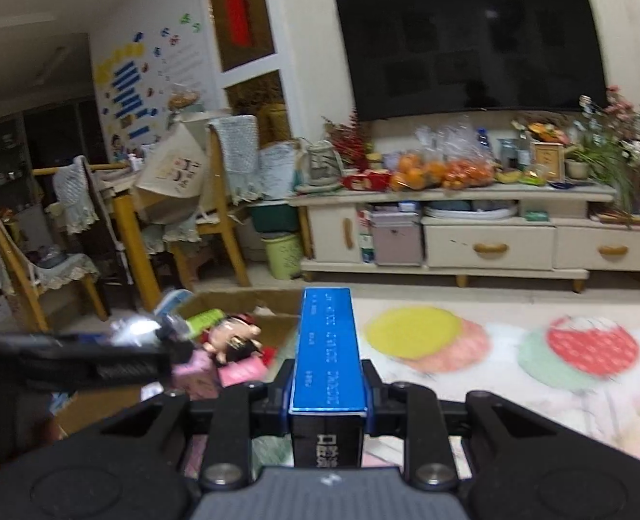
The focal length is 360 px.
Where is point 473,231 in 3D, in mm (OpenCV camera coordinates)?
(602, -119, 1321)

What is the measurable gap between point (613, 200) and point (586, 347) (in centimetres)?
114.9

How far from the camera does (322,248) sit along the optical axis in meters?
1.682

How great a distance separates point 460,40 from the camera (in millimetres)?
1284

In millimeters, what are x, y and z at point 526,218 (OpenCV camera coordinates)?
(812, -176, 1241)

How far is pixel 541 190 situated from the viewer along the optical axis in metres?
1.174

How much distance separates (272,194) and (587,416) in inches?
68.67

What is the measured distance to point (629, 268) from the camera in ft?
3.516

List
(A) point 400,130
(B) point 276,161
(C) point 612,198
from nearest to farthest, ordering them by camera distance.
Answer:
(C) point 612,198 < (A) point 400,130 < (B) point 276,161

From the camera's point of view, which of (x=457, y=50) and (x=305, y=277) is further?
(x=305, y=277)

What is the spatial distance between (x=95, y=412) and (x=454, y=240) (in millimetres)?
1336

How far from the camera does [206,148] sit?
5.115ft

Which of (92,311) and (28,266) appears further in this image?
(92,311)

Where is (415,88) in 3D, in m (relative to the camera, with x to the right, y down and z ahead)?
(0.428, -0.786, 1.464)

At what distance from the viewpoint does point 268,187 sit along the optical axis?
6.103 feet

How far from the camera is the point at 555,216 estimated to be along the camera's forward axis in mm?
1203

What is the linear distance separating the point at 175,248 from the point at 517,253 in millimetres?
1662

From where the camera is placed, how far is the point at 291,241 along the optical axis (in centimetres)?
178.2

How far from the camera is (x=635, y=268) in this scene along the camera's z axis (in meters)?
1.055

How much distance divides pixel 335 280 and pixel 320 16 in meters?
1.366

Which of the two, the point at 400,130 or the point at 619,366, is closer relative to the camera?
the point at 619,366

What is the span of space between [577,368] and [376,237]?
3.894ft

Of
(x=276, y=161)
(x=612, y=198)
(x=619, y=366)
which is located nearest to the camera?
(x=619, y=366)
